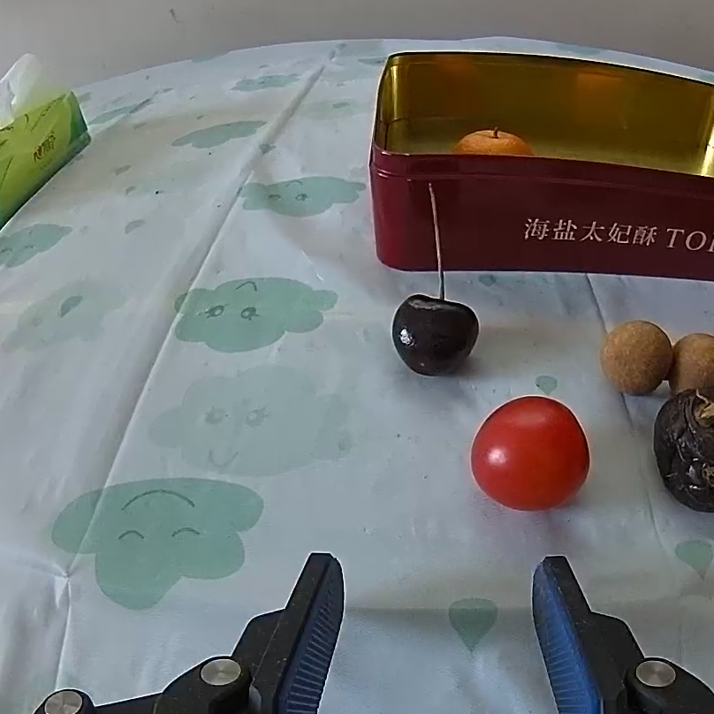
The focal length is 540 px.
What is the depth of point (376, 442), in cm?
16.5
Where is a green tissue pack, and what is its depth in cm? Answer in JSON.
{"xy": [26, 129], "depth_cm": 27.1}
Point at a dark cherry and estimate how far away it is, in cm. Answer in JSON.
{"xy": [434, 333], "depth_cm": 16.9}
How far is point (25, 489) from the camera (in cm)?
14.9
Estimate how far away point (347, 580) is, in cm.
13.7
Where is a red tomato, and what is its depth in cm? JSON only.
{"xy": [527, 448], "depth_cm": 13.5}
